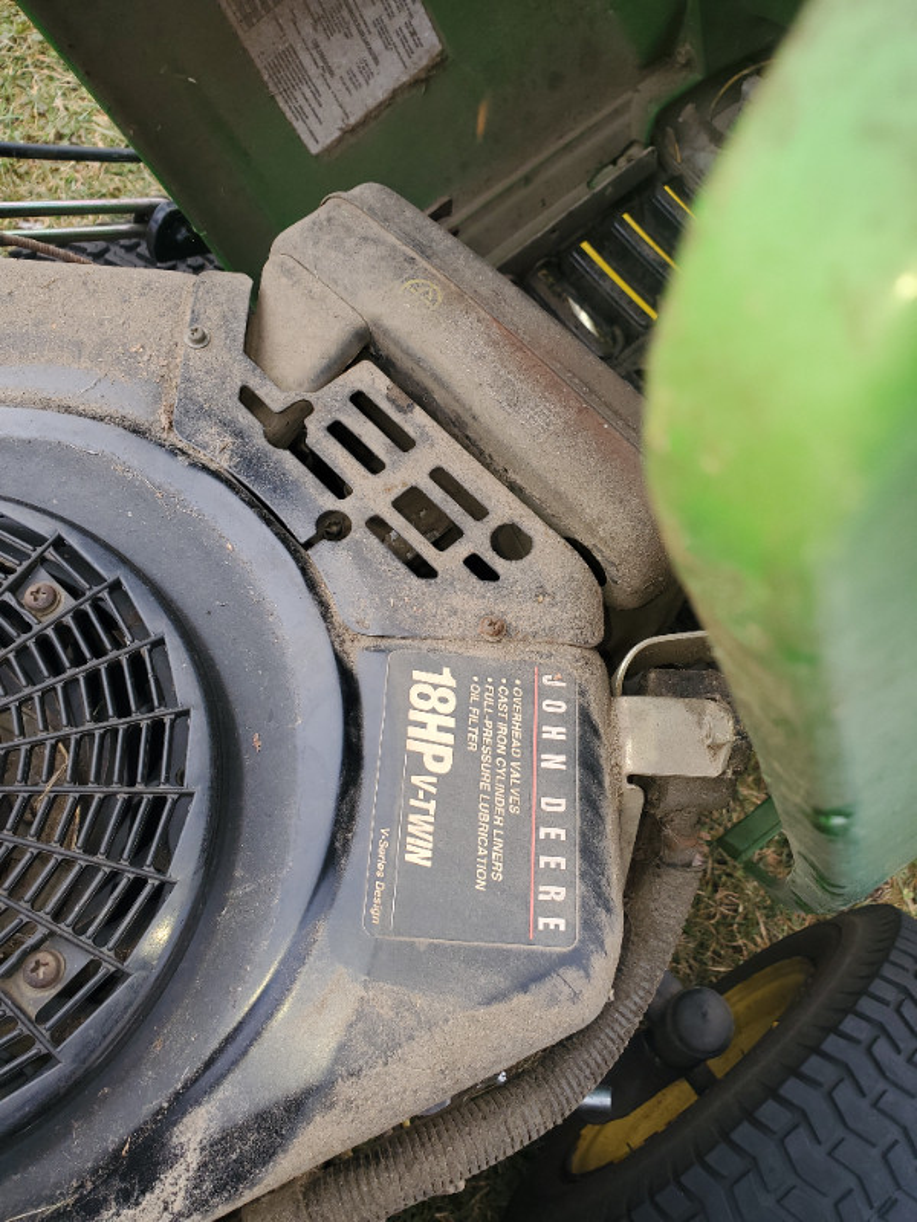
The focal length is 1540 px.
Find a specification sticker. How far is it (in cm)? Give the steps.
Position in the image: (474, 802)
Opposite edges: (474, 940), (477, 659)
Apparent span = sqrt((477 - 474)^2 + (940 - 659)^2) = 281 px
True span ≈ 11.3 cm
Depth = focal length * true span / apparent span = 1540 * 11.3 / 281 = 61.9 cm
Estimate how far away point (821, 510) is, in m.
0.438
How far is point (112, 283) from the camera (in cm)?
69.6
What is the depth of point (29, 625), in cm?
60.6
